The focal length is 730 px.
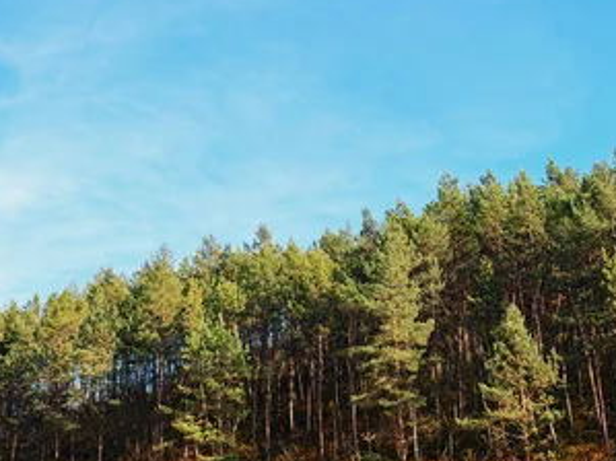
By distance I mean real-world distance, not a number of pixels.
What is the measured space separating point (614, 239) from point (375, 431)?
18360 mm

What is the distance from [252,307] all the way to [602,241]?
24.6 meters

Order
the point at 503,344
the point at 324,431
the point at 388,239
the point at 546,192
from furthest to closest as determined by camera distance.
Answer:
the point at 546,192
the point at 324,431
the point at 388,239
the point at 503,344

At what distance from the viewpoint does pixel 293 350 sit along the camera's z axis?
180ft

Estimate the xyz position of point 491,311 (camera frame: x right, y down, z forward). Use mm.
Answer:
(11657, 5184, 45219)

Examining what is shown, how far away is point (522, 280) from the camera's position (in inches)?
1825

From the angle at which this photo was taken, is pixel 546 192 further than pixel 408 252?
Yes

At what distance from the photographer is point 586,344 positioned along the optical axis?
37.8 meters

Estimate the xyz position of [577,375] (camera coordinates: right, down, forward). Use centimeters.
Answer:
(1698, 914, 4428)

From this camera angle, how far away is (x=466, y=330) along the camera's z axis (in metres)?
48.0

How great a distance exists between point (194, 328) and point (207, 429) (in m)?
6.55

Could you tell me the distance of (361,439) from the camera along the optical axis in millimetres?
43895

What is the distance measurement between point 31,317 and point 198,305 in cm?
1782

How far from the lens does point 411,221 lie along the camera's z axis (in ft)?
168

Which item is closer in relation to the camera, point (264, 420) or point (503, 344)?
point (503, 344)

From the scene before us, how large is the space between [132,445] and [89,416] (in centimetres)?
571

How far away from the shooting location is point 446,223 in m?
50.4

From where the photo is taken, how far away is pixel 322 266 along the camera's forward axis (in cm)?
5056

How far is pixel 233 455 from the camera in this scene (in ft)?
125

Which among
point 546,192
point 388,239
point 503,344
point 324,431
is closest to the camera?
point 503,344

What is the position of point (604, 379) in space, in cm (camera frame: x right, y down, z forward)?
(1822, 917, 4310)

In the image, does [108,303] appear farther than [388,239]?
Yes

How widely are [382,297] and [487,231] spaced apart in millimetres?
12936
